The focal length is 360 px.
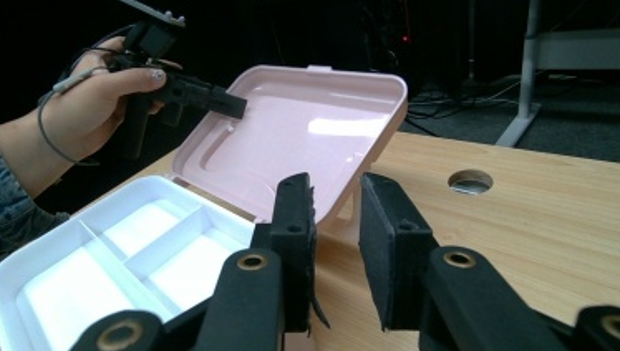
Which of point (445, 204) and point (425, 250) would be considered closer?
point (425, 250)

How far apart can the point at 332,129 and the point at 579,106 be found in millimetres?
1792

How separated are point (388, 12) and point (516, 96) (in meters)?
0.791

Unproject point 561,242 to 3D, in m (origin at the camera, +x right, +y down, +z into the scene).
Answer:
(0.234, 0.063, 0.335)

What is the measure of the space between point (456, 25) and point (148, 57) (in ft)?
5.614

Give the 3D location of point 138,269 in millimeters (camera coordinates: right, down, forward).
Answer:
(-129, 71, 268)

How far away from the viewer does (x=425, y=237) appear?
0.244 ft

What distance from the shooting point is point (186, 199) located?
12.83 inches

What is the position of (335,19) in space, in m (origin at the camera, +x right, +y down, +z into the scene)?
(0.111, -0.680, 1.564)

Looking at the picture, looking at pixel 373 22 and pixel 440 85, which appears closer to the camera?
pixel 373 22

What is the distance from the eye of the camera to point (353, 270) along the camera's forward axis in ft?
1.215

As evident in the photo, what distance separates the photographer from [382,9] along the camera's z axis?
75.04 inches

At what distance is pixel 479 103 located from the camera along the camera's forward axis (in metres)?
1.871

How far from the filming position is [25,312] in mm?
276

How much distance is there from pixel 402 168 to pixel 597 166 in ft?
0.707

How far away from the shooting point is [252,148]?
1.222 feet

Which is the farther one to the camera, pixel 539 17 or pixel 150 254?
pixel 539 17

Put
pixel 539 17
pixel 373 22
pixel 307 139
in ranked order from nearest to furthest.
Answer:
pixel 307 139 → pixel 539 17 → pixel 373 22

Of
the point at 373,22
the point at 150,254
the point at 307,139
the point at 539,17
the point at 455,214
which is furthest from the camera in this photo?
the point at 373,22

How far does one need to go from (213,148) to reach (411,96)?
6.225 ft

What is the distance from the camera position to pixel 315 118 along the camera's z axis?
1.194 feet

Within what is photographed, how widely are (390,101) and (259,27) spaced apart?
130.7 cm

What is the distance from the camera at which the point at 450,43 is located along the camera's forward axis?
177.1 cm
